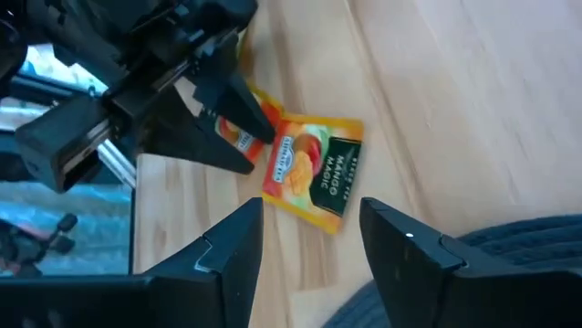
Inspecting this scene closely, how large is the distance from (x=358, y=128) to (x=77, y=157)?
0.150m

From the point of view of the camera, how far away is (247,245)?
3.09 inches

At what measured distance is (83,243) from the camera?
191.5cm

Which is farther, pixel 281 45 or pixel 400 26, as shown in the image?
pixel 281 45

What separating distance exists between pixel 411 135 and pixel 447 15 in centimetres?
6.2

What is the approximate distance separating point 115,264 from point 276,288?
2206mm

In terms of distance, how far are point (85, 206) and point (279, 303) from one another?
232.2cm

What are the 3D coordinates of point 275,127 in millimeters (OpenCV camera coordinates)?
(-12, -27, 225)

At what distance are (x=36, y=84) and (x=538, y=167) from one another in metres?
0.493

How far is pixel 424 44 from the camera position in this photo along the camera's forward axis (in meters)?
0.154

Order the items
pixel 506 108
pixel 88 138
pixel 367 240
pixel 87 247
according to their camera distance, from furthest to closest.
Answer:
pixel 87 247
pixel 88 138
pixel 506 108
pixel 367 240

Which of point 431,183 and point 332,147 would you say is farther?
point 332,147

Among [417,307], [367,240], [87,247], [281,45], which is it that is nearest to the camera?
[417,307]

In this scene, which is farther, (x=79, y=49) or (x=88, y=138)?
(x=79, y=49)

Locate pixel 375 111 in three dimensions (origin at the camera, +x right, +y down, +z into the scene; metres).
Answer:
(0.047, -0.029, 0.168)

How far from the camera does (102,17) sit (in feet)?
0.537

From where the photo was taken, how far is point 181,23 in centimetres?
19.3

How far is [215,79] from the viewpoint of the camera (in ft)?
0.727

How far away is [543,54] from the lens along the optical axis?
118 mm

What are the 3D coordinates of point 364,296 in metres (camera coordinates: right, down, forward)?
(0.037, 0.067, 0.151)

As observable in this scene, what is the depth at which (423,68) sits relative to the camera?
152mm

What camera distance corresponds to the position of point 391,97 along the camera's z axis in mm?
162
